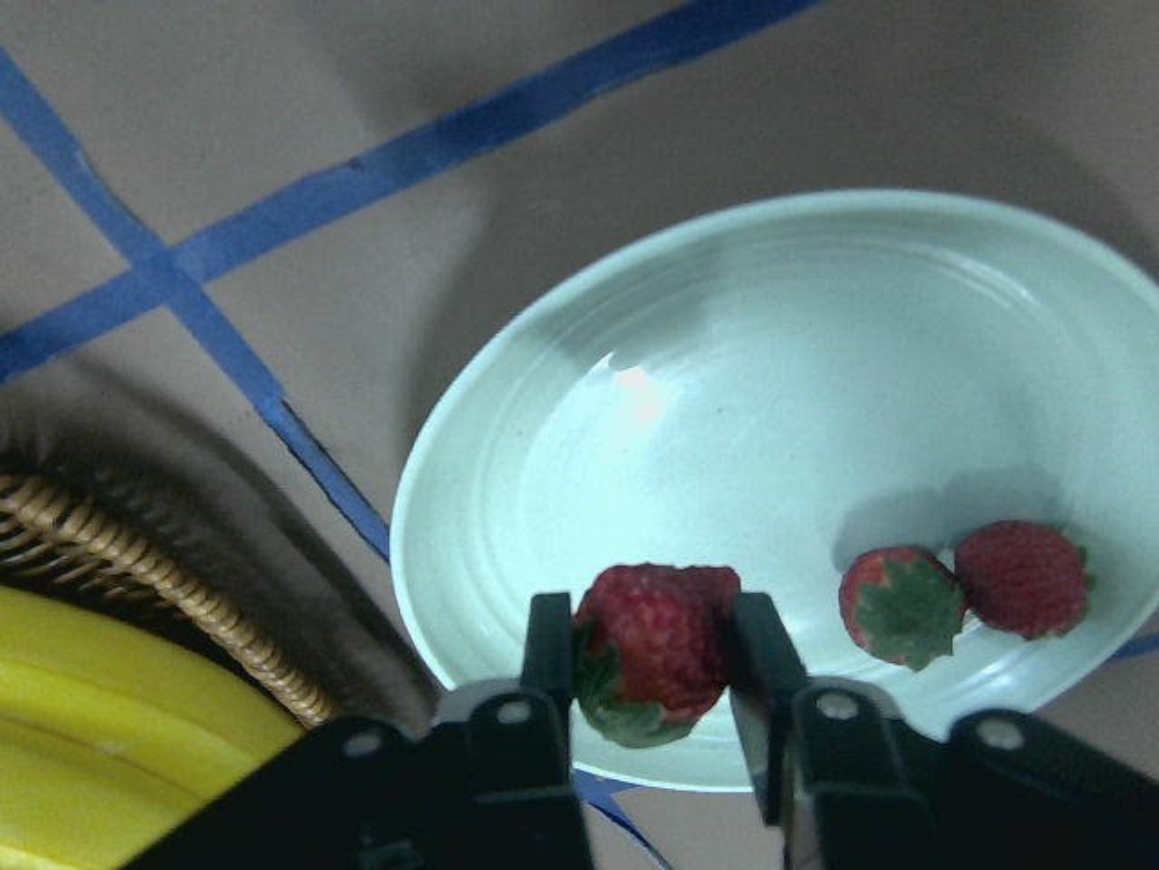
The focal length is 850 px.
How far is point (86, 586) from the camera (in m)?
0.22
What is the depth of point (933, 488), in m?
0.22
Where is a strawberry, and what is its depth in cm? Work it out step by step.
Location: (649, 624)
Opposite edges: (652, 746), (658, 567)
Size in the image = sqrt((658 - 652)^2 + (746 - 567)^2) = 179 px
Real size ≈ 3.1 cm
Depth = focal length * real size / size in the image = 850 * 3.1 / 179 = 14.7 cm
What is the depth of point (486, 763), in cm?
9.8
